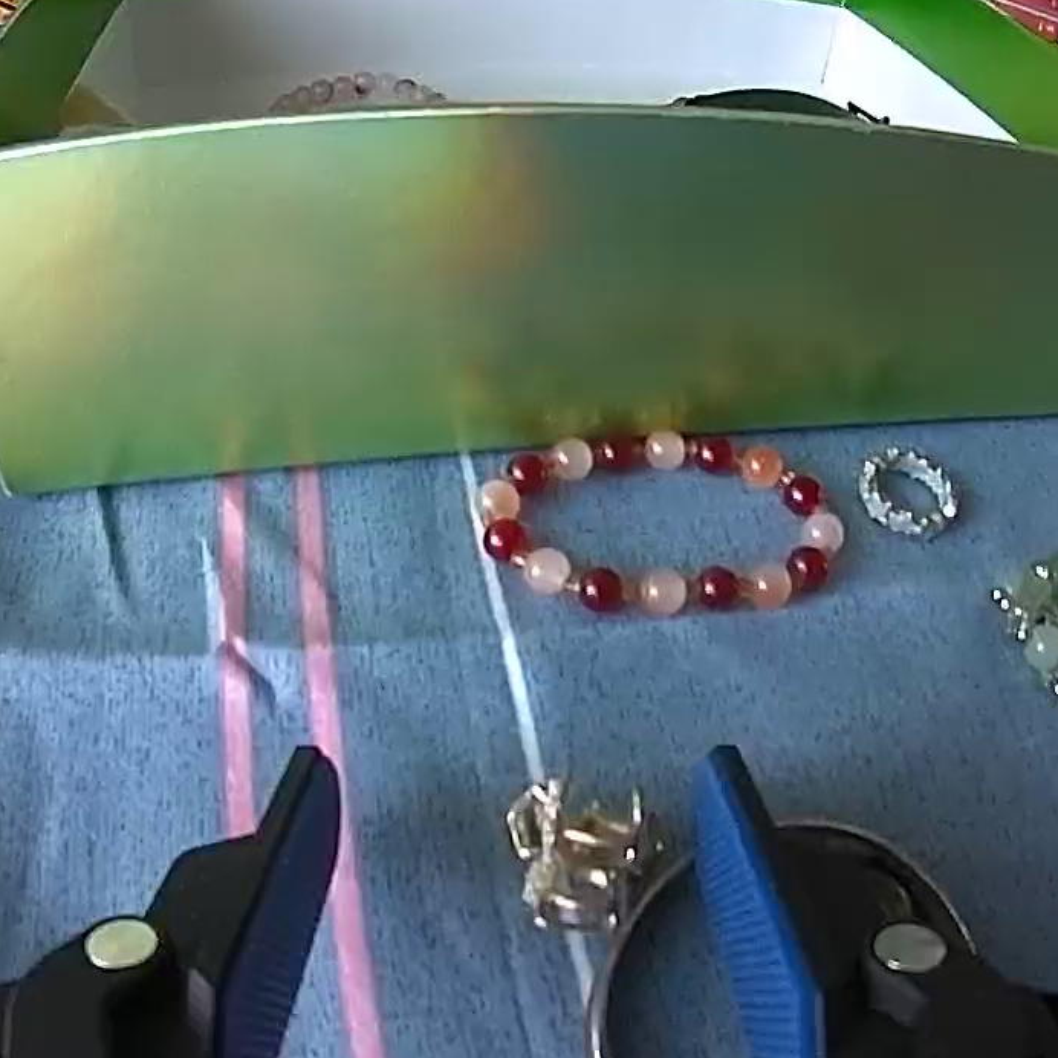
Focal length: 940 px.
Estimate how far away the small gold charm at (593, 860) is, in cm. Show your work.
Physical size ~ 1.9 cm
Opposite edges: (511, 847), (644, 869)
Size in pixels = sqrt((644 - 511)**2 + (869 - 847)**2) = 135 px
Distance from the camera = focal length * physical size / size in pixels = 940 * 1.9 / 135 = 13.2 cm
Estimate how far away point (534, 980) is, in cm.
11.8
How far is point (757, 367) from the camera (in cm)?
17.8
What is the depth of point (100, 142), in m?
0.118
